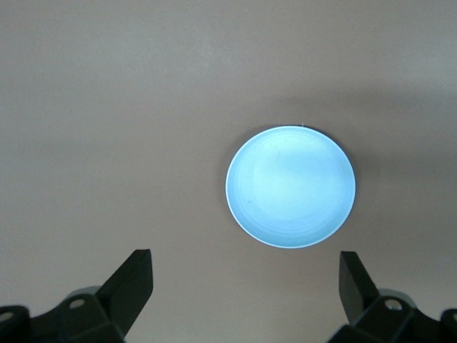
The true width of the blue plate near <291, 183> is 7.9 inches.
